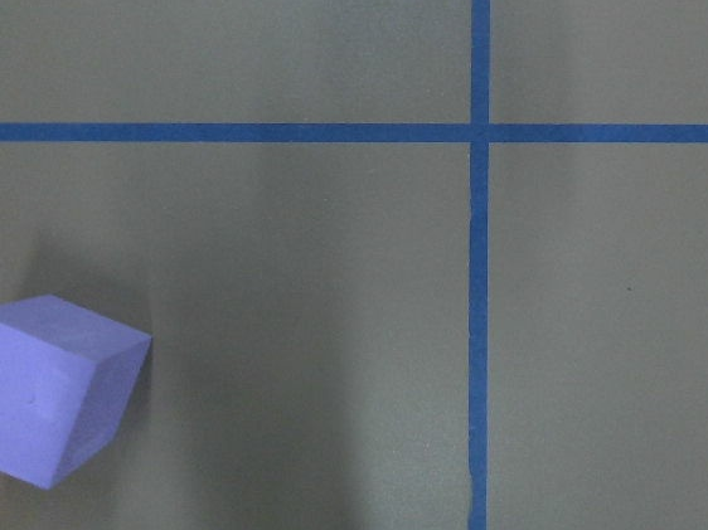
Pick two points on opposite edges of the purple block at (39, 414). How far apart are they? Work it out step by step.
Real size ≈ 8.5 cm
Opposite edges: (16, 476), (81, 308)
Size in pixels = √((81 - 16)² + (476 - 308)²) = 180 px
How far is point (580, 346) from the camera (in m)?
0.317
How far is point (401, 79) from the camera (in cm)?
31.4
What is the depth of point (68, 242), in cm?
31.5
